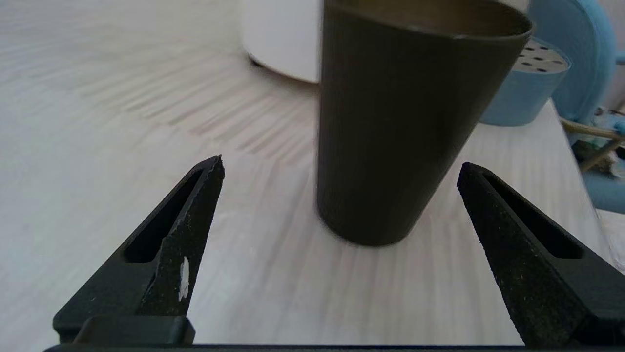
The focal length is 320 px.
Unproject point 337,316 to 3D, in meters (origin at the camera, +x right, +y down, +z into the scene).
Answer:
(0.011, 0.060, 0.140)

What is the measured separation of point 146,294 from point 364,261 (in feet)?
0.376

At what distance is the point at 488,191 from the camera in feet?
0.335

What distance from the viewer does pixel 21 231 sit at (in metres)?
0.160

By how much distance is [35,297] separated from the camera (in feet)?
0.446

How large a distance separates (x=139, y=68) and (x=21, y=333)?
255mm

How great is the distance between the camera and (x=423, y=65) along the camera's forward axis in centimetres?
10.1

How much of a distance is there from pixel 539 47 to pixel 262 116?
0.911ft

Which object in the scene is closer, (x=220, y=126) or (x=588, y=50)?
(x=220, y=126)

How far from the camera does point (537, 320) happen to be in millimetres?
77

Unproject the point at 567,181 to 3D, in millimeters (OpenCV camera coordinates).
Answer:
(185, 0, 228)

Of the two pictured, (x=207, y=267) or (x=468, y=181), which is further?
(x=207, y=267)

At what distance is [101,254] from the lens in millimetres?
154

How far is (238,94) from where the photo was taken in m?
0.283

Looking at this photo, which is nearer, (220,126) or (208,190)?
(208,190)

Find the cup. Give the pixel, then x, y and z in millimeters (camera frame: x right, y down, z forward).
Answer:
(405, 122), at (34, -22, 117)

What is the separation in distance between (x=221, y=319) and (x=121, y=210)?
3.49 inches

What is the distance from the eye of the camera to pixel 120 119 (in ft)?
0.791
